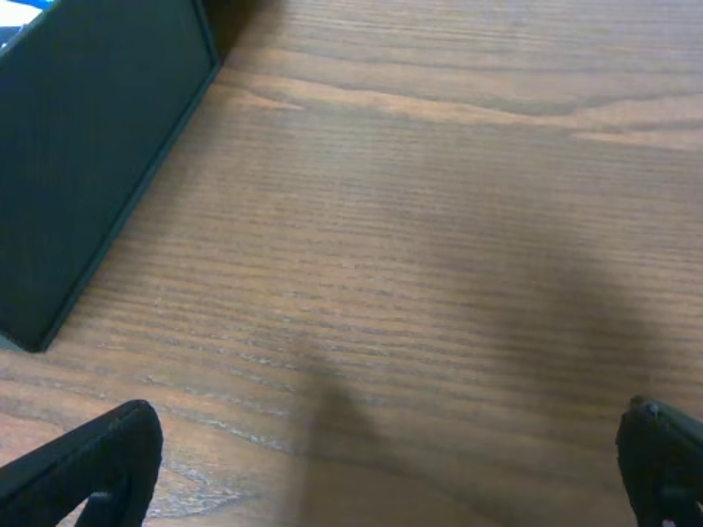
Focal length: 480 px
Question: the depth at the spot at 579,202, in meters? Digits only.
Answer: 0.204

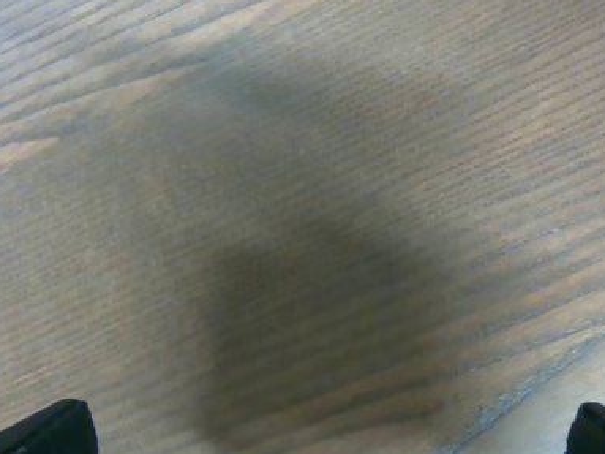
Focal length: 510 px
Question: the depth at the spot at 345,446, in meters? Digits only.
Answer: 0.178

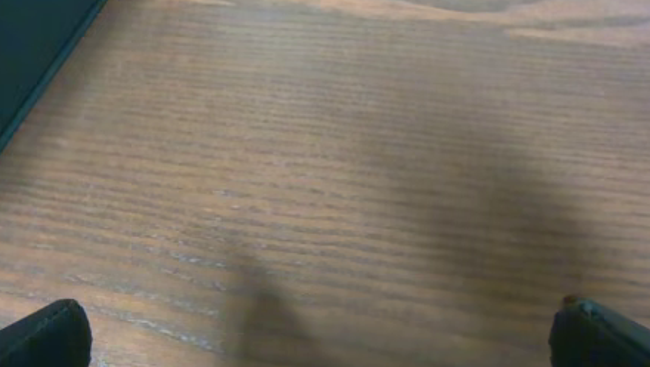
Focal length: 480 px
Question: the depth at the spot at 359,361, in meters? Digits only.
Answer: 0.154

